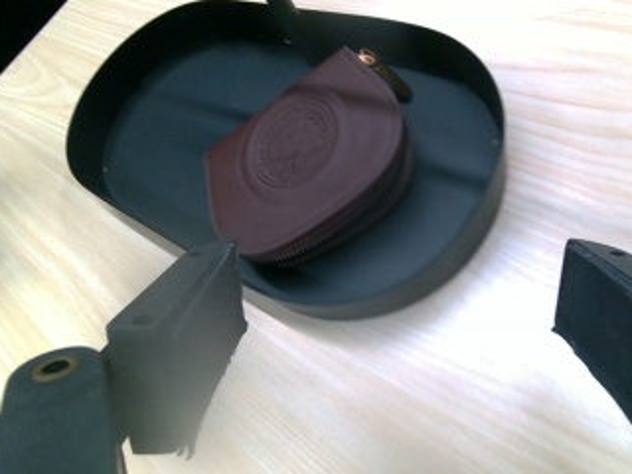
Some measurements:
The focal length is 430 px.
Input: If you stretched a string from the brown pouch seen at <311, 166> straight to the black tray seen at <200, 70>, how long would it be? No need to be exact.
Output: approximately 17 cm
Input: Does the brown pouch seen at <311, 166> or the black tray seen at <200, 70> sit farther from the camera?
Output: the black tray
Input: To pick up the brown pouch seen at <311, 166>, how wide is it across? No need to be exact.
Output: approximately 10 cm
